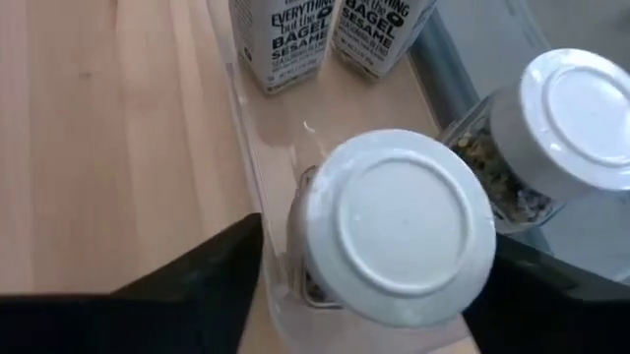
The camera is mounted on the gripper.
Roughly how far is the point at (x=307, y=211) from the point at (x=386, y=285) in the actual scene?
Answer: 2.2 centimeters.
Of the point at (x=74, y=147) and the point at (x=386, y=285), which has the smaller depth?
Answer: The point at (x=386, y=285).
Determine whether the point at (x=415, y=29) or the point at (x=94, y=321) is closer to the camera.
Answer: The point at (x=94, y=321).
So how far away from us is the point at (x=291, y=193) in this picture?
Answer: 18.4 centimeters.
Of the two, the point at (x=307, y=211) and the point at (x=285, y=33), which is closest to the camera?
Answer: The point at (x=307, y=211).
